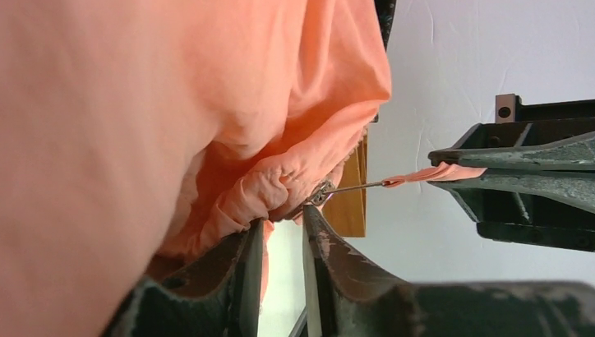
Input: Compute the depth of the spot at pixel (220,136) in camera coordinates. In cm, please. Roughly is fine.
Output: Around 11 centimetres
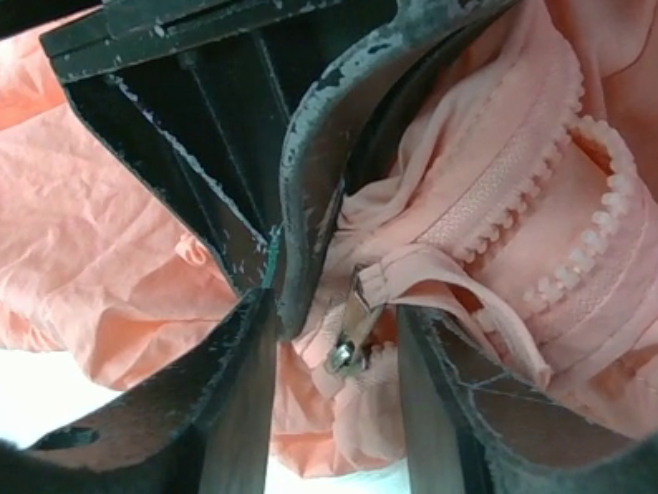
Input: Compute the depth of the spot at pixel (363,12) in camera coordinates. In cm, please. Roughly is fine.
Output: Around 8 centimetres
